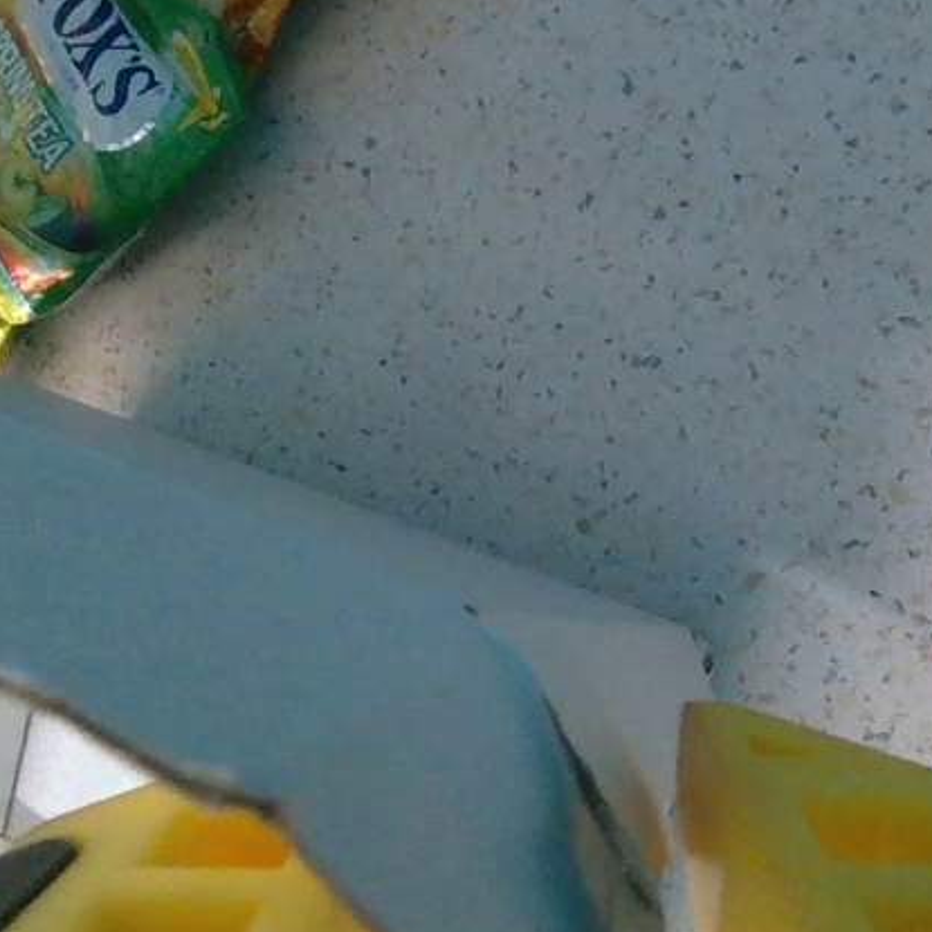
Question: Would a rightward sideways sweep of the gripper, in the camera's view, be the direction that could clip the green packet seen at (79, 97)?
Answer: no

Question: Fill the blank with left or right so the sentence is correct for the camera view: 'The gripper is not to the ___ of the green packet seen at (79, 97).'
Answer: left

